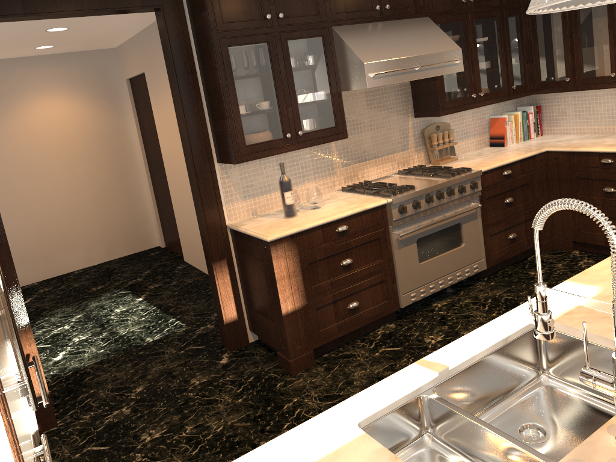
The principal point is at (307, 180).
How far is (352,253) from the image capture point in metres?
3.55

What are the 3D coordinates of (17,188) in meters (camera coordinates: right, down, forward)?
(-3.36, 0.09, 6.13)

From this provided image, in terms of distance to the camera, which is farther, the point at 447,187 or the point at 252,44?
the point at 447,187

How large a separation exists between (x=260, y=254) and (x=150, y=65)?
3.07 m

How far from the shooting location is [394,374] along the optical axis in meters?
1.53

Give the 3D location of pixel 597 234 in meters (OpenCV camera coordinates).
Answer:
(2.38, 0.44, 4.37)

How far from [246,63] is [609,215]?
3.10 meters

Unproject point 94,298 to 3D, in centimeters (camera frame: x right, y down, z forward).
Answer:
(-216, 119, 538)

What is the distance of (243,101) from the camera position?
339 cm

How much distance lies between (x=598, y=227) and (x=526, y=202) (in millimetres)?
586

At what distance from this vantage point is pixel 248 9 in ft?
11.1

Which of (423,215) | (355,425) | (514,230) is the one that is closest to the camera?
(355,425)

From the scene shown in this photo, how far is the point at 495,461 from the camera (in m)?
1.29

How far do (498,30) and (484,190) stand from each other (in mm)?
1461

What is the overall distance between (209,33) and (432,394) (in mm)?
2520

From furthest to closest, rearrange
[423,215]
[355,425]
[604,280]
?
1. [423,215]
2. [604,280]
3. [355,425]

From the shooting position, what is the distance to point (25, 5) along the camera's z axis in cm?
297

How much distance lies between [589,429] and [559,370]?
23 centimetres

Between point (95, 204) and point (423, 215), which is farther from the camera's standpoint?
point (95, 204)

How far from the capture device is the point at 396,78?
3.65m

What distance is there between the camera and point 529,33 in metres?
4.80

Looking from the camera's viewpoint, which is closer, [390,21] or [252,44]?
[252,44]

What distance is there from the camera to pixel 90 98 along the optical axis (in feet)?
21.3
